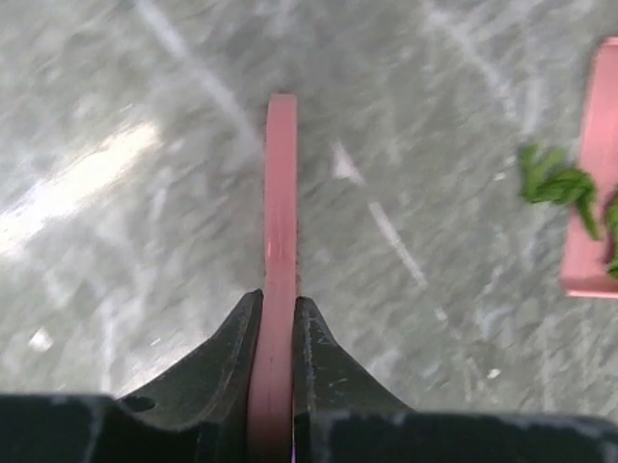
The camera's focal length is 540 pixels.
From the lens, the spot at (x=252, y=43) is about two hundred fifty-seven millimetres away.
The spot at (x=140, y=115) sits two hundred fifty-three millimetres from the camera.
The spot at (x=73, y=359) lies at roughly two hundred seventy millimetres from the camera.
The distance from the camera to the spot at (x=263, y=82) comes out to two hundred sixty-two millimetres.
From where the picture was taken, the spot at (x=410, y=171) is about two hundred eighty-eight millimetres away.
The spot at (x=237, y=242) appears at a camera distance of two hundred seventy-six millimetres.
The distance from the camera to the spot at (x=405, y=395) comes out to three hundred seventeen millimetres.
